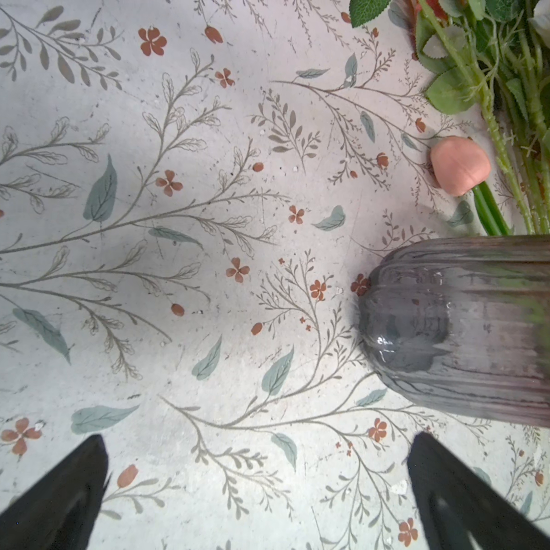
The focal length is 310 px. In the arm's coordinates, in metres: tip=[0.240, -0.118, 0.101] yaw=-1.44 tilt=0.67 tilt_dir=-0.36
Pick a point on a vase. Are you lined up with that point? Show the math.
Vase: at (540, 331)
Spot straight below the gripper: (200, 388)
Offset right in the picture ≈ 0.116 m
Offset up in the picture ≈ 0.032 m
Picture right, in the arm's axes = (cos(yaw), sin(yaw)) = (cos(-1.44), sin(-1.44)) = (0.130, -0.991)
Picture up, in the arm's axes = (-sin(yaw), cos(yaw)) = (0.991, 0.130)
Move = offset right * picture right + offset up * picture up = 0.116 * (0.130, -0.991) + 0.032 * (0.991, 0.130) = (0.047, -0.111) m
New position = tip + move = (0.240, -0.118) + (0.047, -0.111) = (0.287, -0.229) m
Length of the move = sqrt(0.047^2 + (-0.111)^2) = 0.121 m
Lined up (within 0.02 m)? 0.121 >= 0.02, so no
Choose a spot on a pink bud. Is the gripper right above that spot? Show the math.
Pink bud: at (460, 163)
Spot straight below the gripper: (200, 388)
Offset right in the picture ≈ 0.182 m
Offset up in the picture ≈ 0.141 m
Picture right, in the arm's axes = (cos(yaw), sin(yaw)) = (cos(-1.44), sin(-1.44)) = (0.130, -0.991)
Picture up, in the arm's axes = (-sin(yaw), cos(yaw)) = (0.991, 0.130)
Move = offset right * picture right + offset up * picture up = 0.182 * (0.130, -0.991) + 0.141 * (0.991, 0.130) = (0.163, -0.162) m
New position = tip + move = (0.240, -0.118) + (0.163, -0.162) = (0.403, -0.280) m
Length of the move = sqrt(0.163^2 + (-0.162)^2) = 0.230 m
Lined up (within 0.02 m)? 0.230 >= 0.02, so no
